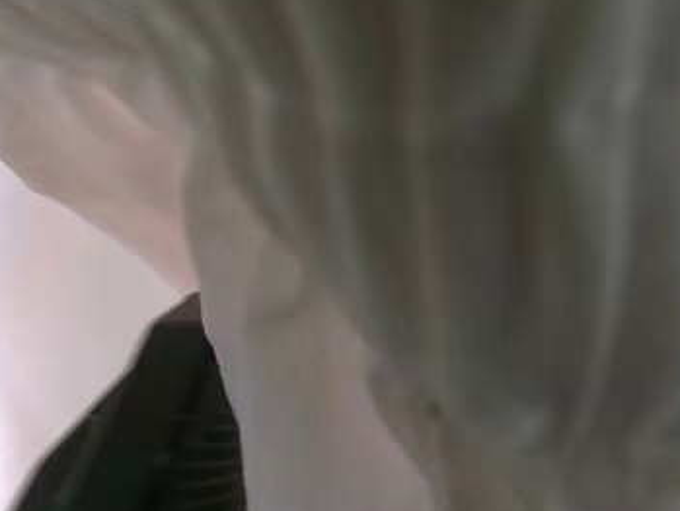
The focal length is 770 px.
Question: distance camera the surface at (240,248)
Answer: Roughly 6.5 cm.

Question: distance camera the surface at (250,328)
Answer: Roughly 6.7 cm.

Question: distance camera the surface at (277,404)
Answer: Roughly 6.7 cm.

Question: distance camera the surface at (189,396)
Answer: Roughly 6.9 cm.

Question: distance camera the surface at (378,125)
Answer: Roughly 5.7 cm.

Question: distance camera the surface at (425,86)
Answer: Roughly 5.4 cm.

